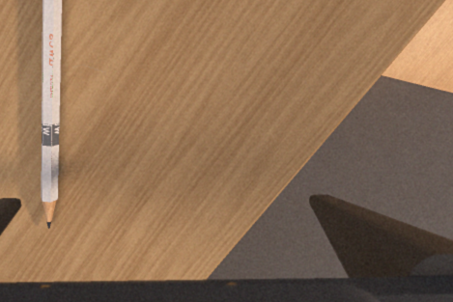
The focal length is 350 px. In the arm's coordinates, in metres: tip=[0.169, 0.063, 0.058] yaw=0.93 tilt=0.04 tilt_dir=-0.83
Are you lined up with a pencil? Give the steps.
Pencil: at (50, 68)
Where the gripper would land: (173, 152)
Gap right in the image ≈ -0.054 m
Gap up in the image ≈ 0.043 m
Image right, in the arm's axes = (cos(yaw), sin(yaw)) = (cos(0.93), sin(0.93)) = (0.598, 0.802)
Image up, in the arm's axes = (-sin(yaw), cos(yaw)) = (-0.802, 0.598)
Move = gap right × image right + gap up × image up = -0.054 × (0.598, 0.802) + 0.043 × (-0.802, 0.598) = (-0.067, -0.018) m
Goal = tip + move = (0.169, 0.063) + (-0.067, -0.018) = (0.102, 0.045) m
Length of the move = √((-0.067)² + (-0.018)²) = 0.069 m
Lined up (within 0.02 m)? 0.069 ≥ 0.02, so no
